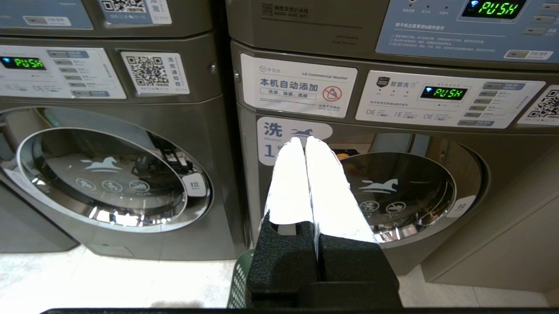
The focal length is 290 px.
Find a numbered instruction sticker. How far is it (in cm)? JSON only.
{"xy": [299, 87], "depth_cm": 49.1}
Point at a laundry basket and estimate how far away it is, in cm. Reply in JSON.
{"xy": [237, 284], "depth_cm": 93.6}
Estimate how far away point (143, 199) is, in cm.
85.0
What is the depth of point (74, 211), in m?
0.869
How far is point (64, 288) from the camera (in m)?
1.133
